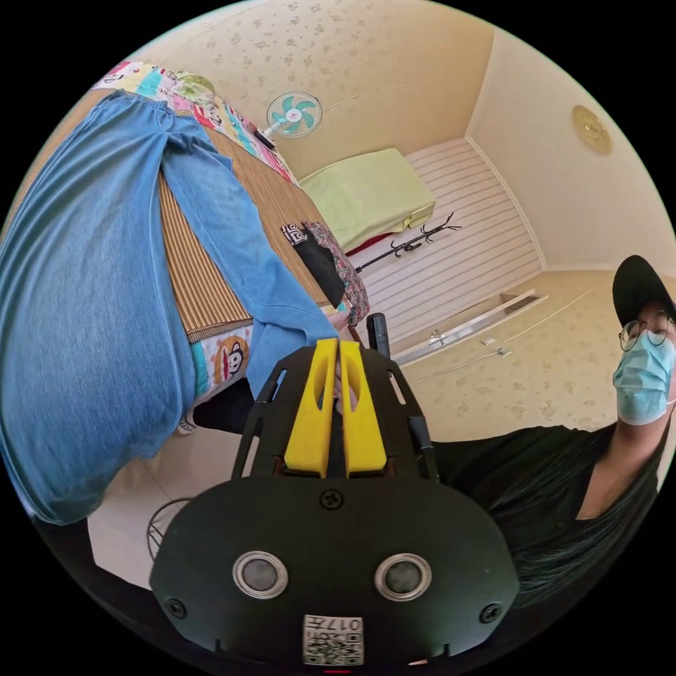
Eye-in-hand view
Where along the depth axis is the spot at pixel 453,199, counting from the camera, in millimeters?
About 2185 millimeters
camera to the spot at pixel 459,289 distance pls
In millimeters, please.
About 2570 millimeters
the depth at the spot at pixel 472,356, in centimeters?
About 144.2 centimeters
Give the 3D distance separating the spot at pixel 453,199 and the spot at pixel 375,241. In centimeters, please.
About 140.9 centimeters
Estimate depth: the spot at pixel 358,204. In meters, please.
About 2.055 meters
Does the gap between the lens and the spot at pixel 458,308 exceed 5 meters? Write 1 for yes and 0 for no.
0
